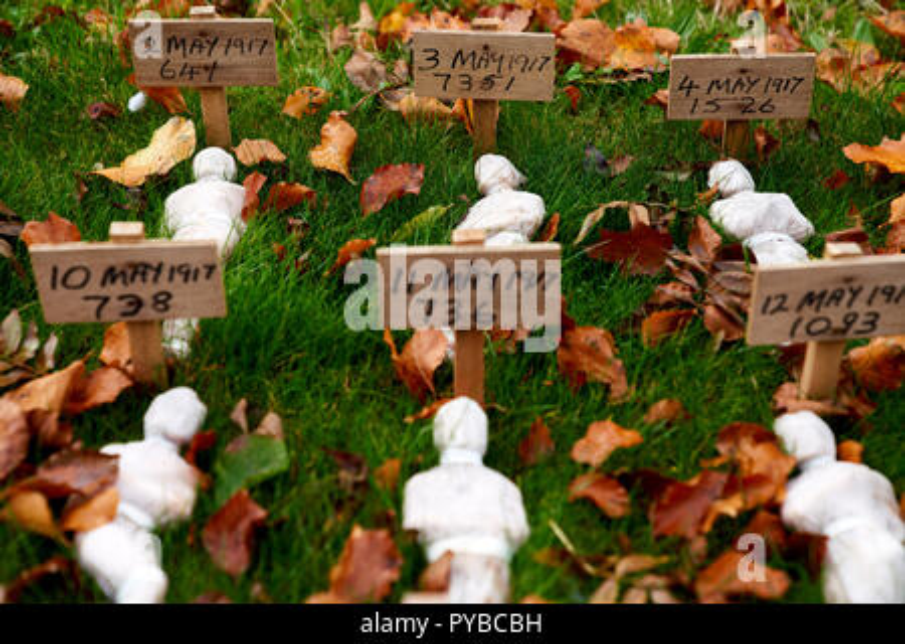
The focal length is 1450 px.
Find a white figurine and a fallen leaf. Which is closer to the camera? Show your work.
White figurine: pixel (145, 502), depth ≈ 100.5 cm
Fallen leaf: pixel (155, 153), depth ≈ 141.0 cm
Compare the depths: 100.5 < 141.0
Closer to the camera: white figurine
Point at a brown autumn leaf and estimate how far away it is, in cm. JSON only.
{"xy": [735, 584], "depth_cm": 98.6}
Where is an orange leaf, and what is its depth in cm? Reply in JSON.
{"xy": [234, 532], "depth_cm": 100.0}
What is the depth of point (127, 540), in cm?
97.7
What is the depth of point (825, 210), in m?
1.367
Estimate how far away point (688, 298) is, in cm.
123.6
